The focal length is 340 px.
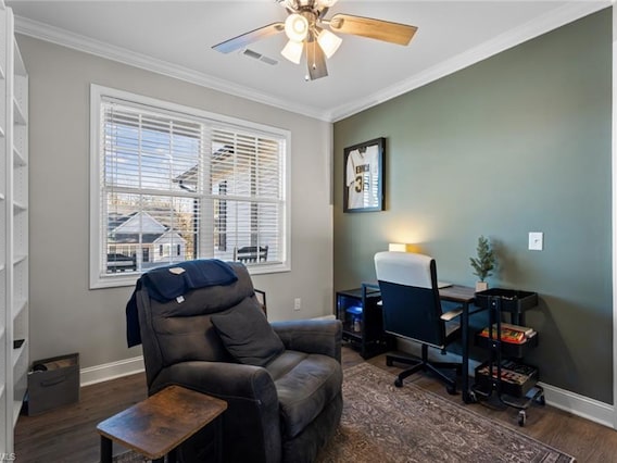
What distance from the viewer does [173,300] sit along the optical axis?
196 cm

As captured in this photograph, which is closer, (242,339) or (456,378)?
(242,339)

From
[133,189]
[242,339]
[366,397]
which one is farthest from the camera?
[133,189]

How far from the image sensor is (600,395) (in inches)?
81.4

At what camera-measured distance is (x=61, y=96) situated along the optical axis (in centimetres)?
259

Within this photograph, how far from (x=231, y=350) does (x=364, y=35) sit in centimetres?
198

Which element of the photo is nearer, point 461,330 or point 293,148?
point 461,330

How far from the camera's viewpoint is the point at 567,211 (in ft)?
7.28

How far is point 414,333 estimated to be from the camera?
255 cm

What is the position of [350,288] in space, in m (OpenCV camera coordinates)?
(0.50, 0.68, 4.01)

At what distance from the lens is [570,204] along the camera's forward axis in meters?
2.21

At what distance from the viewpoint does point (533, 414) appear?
7.13 feet

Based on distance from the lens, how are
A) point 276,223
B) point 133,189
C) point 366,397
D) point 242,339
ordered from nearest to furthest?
1. point 242,339
2. point 366,397
3. point 133,189
4. point 276,223

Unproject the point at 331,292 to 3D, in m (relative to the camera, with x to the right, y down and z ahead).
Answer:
(0.30, 0.78, 4.27)

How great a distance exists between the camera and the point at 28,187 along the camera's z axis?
8.07ft

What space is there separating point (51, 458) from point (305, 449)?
1.40m

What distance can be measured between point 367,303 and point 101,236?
2.42m

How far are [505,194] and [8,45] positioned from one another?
127 inches

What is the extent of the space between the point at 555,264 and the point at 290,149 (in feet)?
9.09

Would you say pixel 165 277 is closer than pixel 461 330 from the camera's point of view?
Yes

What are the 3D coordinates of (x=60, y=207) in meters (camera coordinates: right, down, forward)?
(-1.88, -0.19, 2.59)

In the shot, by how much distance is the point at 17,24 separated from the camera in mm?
2389

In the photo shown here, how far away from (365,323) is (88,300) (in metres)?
2.37
